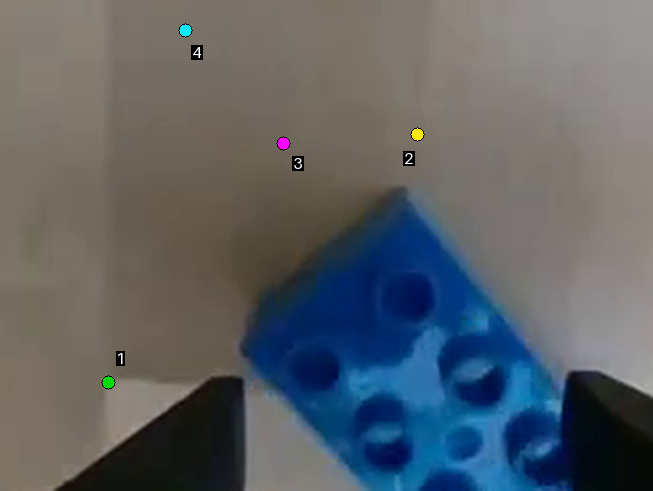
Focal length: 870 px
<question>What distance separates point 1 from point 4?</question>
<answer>around 0.06 m</answer>
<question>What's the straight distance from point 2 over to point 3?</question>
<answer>around 0.02 m</answer>
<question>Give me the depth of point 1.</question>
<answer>around 0.15 m</answer>
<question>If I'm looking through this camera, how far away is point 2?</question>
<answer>around 0.13 m</answer>
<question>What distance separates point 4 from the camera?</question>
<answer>around 0.13 m</answer>
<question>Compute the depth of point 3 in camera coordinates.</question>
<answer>around 0.14 m</answer>
